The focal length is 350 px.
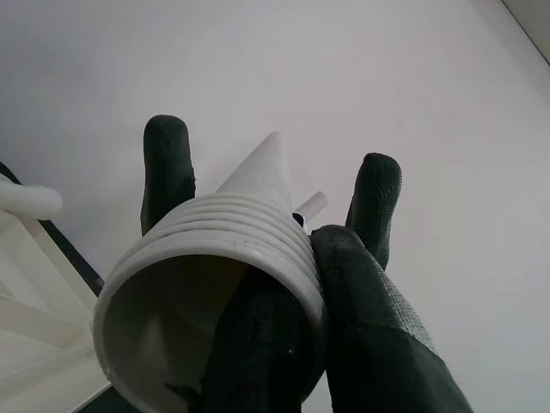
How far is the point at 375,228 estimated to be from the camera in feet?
0.447

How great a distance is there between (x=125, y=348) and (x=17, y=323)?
36.4cm

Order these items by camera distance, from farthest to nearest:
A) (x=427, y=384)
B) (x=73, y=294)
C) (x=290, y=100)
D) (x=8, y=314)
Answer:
(x=290, y=100), (x=73, y=294), (x=8, y=314), (x=427, y=384)

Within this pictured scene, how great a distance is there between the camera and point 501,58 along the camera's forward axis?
33.62 inches

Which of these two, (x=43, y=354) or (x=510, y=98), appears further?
(x=510, y=98)

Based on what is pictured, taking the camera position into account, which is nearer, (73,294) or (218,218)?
(218,218)

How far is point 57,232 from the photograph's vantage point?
67.2 cm

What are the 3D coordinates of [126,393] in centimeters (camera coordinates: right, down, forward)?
(-3.0, 3.7, 6.8)

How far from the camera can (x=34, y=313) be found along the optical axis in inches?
14.22

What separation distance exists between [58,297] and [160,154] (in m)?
0.424

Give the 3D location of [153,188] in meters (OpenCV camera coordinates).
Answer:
(-0.050, -0.007, 0.140)

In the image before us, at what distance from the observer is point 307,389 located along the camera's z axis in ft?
0.213

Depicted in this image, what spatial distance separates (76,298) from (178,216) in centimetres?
50.3

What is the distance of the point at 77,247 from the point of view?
69.6 cm

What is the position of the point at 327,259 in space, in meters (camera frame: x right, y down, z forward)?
(0.010, 0.011, 0.073)

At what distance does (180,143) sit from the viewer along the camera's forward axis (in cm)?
14.2

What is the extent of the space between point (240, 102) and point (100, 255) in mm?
418

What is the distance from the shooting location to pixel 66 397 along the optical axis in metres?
0.305

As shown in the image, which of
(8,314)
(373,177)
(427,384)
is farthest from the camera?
(8,314)

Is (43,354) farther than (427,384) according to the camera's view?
Yes

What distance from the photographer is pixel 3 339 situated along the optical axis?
1.049 feet

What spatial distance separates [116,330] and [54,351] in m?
0.370
